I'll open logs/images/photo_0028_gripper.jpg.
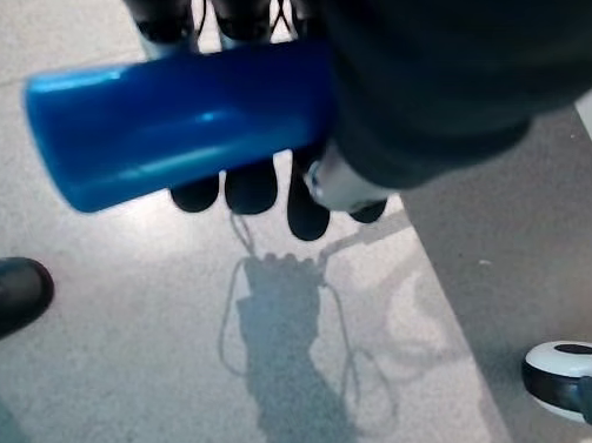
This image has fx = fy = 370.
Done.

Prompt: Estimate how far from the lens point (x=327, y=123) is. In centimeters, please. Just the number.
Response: 10.4

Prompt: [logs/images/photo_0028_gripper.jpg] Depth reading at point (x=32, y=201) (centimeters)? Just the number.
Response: 35.8

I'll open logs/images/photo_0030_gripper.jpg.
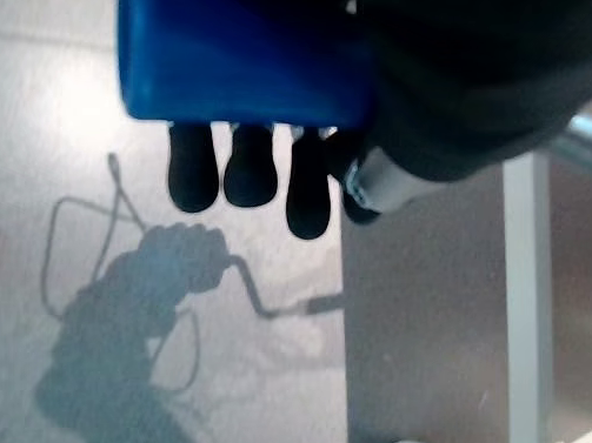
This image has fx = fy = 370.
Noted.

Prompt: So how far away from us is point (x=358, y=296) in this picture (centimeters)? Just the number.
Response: 51.1

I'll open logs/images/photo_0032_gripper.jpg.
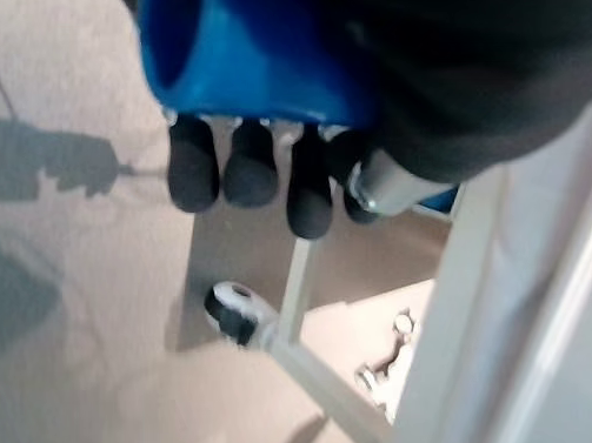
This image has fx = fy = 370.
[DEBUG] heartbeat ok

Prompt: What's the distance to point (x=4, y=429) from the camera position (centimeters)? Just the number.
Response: 55.0

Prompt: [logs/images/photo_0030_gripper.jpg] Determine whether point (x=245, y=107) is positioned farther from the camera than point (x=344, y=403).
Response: nope

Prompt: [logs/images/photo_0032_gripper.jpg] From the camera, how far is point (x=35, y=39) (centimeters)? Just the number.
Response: 43.9

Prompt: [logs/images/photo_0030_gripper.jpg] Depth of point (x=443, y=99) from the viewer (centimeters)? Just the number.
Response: 6.3

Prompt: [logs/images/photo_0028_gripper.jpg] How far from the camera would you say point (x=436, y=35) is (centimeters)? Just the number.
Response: 5.3

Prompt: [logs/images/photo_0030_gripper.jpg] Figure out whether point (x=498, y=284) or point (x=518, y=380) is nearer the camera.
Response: point (x=518, y=380)

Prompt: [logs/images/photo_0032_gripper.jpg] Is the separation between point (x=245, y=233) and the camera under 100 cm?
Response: yep

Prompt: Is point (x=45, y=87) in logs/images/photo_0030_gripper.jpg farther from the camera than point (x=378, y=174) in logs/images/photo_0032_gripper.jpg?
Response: yep

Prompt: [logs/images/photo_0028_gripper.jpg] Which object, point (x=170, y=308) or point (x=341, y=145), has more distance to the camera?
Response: point (x=170, y=308)

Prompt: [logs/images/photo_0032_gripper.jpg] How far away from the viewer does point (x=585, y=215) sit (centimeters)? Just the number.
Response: 19.1

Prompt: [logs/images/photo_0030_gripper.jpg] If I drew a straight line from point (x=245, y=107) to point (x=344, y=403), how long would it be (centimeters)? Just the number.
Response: 51.3

